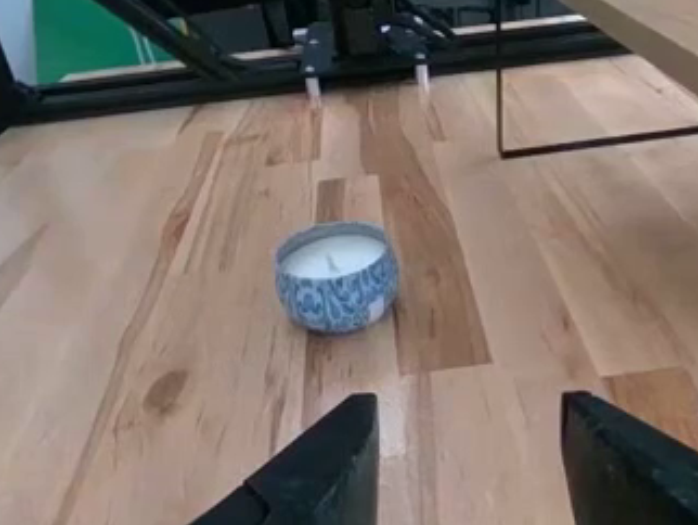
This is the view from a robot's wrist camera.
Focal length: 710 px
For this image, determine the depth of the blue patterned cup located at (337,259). Approximately 0.361 m.
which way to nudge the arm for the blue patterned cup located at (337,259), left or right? Left.
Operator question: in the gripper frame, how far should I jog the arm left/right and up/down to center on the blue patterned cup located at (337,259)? 0.051 m left, then 0.052 m down.
